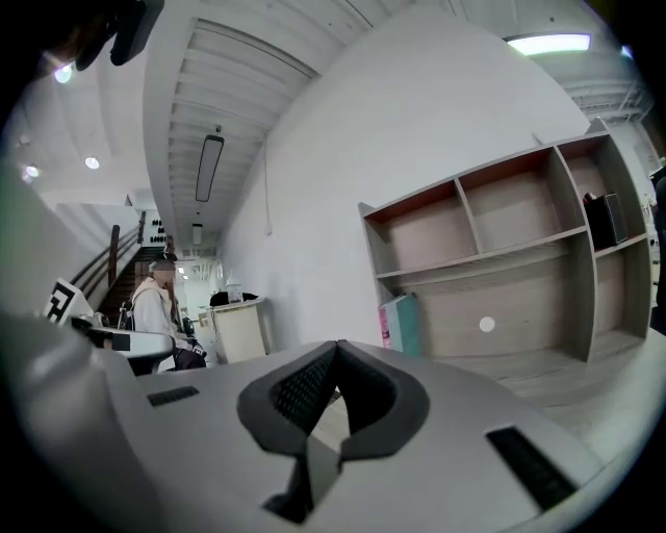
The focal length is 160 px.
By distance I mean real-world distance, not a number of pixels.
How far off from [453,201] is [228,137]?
2259mm

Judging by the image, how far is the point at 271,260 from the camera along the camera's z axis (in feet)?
4.338

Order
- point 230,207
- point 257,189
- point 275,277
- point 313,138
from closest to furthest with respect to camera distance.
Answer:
point 313,138
point 275,277
point 257,189
point 230,207

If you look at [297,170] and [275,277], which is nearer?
[297,170]

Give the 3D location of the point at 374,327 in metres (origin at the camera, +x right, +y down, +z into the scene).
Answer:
(0.161, 0.273, 0.659)

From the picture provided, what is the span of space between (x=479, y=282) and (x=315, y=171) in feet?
3.229

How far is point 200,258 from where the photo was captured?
388.1 cm

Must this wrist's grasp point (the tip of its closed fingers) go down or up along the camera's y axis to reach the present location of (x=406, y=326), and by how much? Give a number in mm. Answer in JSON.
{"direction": "down", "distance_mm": 136}

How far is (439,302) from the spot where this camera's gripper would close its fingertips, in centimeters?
52.0

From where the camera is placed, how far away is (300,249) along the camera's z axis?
39.65 inches

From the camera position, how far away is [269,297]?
140.3cm

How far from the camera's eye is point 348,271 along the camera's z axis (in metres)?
0.748

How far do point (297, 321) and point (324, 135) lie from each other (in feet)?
4.129

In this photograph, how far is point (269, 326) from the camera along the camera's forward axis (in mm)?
1466

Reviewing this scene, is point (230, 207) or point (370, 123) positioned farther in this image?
point (230, 207)

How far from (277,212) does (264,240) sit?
34.1 centimetres

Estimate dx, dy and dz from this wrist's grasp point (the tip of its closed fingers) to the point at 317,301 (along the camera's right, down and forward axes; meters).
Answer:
(-0.108, 0.159, 0.802)

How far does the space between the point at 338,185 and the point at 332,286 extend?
0.529 metres

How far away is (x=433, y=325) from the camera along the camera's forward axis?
491 millimetres

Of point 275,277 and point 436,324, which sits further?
point 275,277

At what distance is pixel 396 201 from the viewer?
0.438 m

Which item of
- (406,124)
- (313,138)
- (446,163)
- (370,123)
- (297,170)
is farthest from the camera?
(297,170)

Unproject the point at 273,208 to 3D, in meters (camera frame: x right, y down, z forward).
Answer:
(-0.562, -0.497, 1.277)

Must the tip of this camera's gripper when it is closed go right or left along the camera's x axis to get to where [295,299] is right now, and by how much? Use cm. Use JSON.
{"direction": "left", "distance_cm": 29.4}

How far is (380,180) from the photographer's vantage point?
60.7cm

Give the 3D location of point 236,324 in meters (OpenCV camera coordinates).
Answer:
(-0.666, 0.389, 0.904)

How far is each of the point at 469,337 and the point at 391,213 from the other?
506mm
